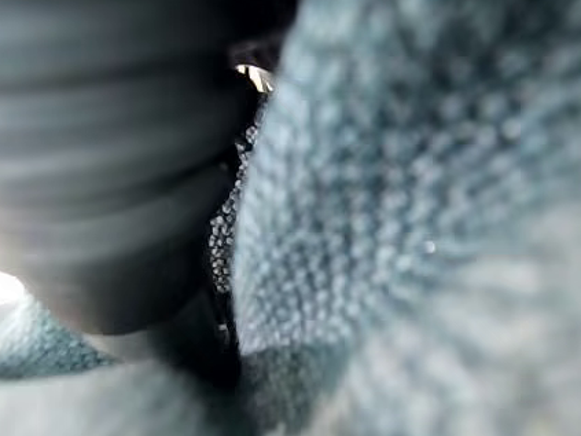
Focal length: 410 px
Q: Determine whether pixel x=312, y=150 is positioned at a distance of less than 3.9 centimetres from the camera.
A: Nope
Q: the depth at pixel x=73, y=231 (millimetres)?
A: 70 millimetres
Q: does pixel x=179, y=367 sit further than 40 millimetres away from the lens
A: Yep
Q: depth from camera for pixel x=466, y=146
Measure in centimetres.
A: 7.0 centimetres
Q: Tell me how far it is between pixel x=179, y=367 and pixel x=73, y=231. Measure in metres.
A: 0.031 metres
